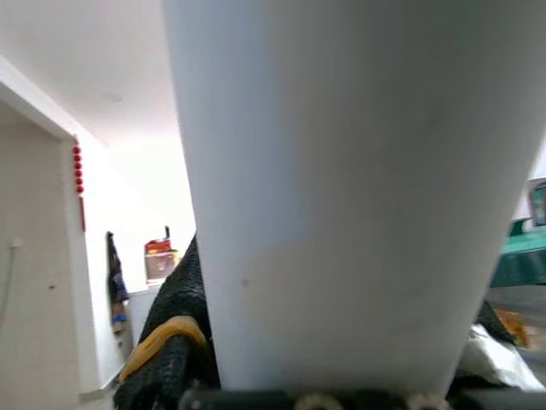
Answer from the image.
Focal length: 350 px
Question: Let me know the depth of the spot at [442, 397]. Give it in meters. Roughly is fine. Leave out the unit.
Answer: 0.07

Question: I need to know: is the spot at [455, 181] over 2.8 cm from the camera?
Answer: Yes.

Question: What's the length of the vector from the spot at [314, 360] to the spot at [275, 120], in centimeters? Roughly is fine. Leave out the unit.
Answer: 4

